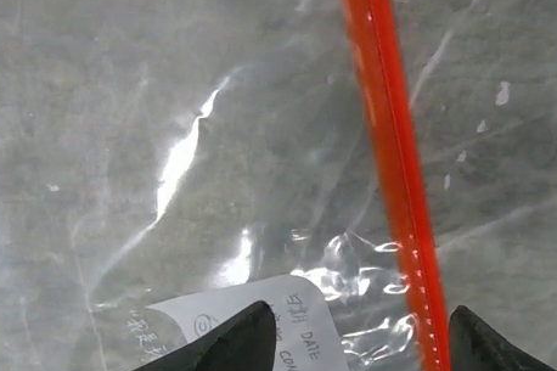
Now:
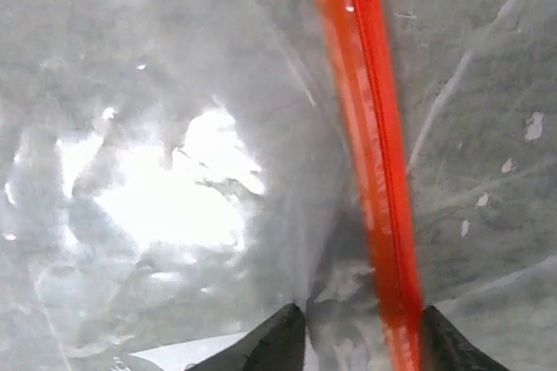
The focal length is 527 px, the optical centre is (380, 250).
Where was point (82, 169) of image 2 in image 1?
[125, 125]
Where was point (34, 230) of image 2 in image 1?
[76, 181]
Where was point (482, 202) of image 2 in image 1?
[461, 158]
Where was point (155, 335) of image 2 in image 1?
[174, 284]
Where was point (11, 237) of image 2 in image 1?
[55, 188]
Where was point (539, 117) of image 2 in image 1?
[506, 85]
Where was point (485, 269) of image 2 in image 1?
[464, 219]
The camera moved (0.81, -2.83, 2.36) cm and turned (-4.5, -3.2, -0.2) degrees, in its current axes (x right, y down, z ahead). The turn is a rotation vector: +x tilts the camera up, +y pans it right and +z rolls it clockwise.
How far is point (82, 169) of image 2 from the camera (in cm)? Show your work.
Same point in image 1: (125, 125)
Lens distortion: small
Without the rotation = (125, 125) rotated by (4.5, 3.2, 0.2) degrees = (156, 83)
Disparity in y = 83 - 169 = -86 px
Pixels from centre = 83 - 250 = -167 px
Depth = (focal length · move down - pixels from centre · move ahead) / disparity = (527 · (-2.83) - (-167) · 2.36) / (-86) = (-1491.41 - (-394.12)) / (-86) = -1097.29 / (-86) = 12.8 cm
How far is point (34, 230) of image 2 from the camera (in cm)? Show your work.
Same point in image 1: (76, 181)
Lens distortion: small
Without the rotation = (76, 181) rotated by (4.5, 3.2, 0.2) degrees = (111, 140)
Disparity in y = 140 - 230 = -90 px
Pixels from centre = 140 - 250 = -110 px
Depth = (focal length · move down - pixels from centre · move ahead) / disparity = (527 · (-2.83) - (-110) · 2.36) / (-90) = (-1491.41 - (-259.6)) / (-90) = -1231.81 / (-90) = 13.7 cm
